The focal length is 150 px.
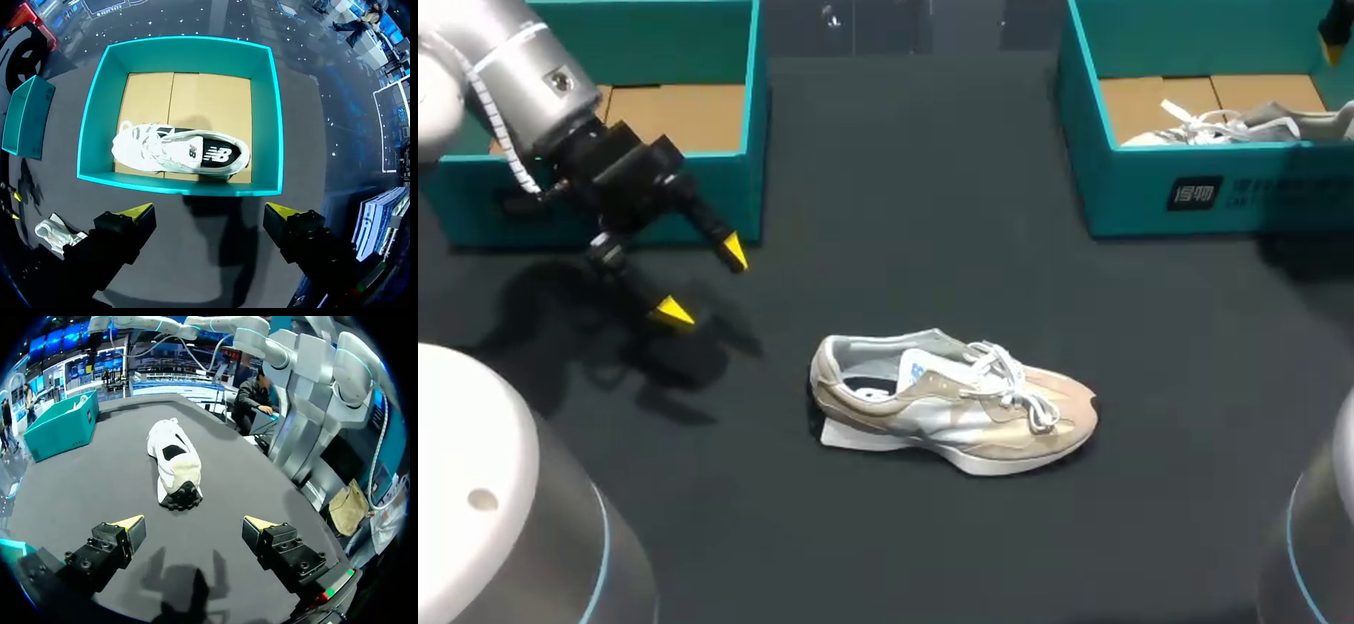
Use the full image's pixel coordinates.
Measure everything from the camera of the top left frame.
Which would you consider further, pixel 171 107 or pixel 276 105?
pixel 171 107

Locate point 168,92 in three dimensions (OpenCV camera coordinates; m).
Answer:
(-0.096, -0.160, 0.368)

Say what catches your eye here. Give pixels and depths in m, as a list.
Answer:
- white sneaker (181, 150): 0.265 m

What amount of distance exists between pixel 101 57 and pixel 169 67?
1.012 feet

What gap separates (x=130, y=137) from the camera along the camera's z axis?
28.8 cm

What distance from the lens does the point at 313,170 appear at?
37.8cm

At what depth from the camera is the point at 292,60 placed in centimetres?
40.7

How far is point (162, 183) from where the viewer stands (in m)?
0.270

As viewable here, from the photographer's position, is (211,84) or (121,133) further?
(211,84)

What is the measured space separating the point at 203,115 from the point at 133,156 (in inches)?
7.57

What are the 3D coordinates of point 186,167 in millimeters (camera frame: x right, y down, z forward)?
(-32, 24, 264)

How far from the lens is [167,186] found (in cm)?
24.1

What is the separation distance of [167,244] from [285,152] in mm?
400

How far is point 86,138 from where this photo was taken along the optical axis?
0.765 feet

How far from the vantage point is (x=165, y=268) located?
1.094 ft

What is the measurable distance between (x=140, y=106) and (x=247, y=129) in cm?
28.3

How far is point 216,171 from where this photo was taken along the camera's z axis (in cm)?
26.1

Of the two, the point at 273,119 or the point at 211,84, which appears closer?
the point at 273,119
